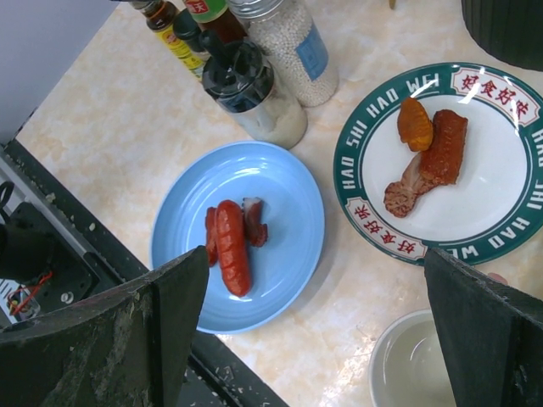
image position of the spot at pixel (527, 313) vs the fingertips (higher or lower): lower
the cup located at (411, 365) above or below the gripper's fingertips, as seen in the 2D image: below
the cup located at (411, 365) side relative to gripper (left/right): right
